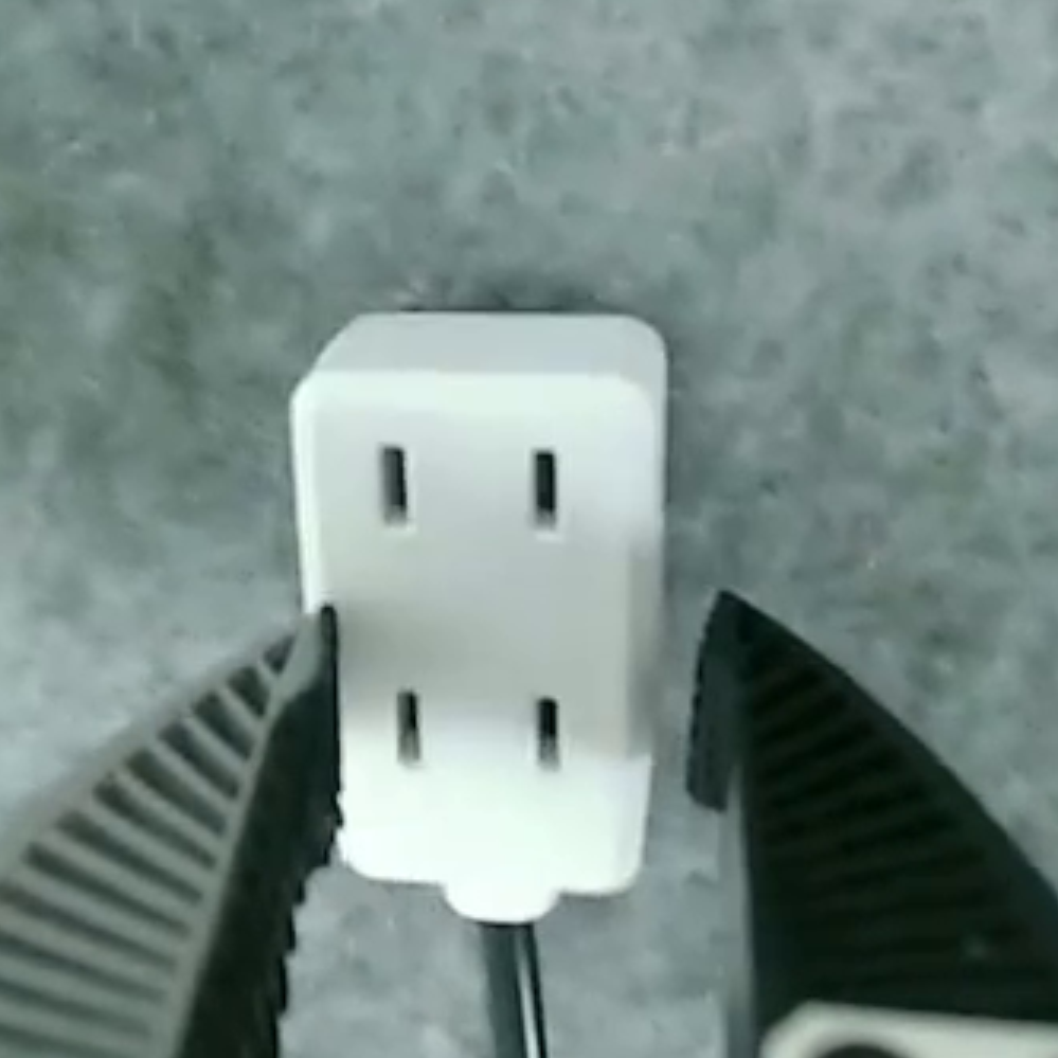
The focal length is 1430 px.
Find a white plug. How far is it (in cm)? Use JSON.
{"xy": [481, 455], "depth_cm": 12.2}
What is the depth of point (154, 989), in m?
0.085
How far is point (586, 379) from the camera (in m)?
0.119
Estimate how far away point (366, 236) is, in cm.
13.6
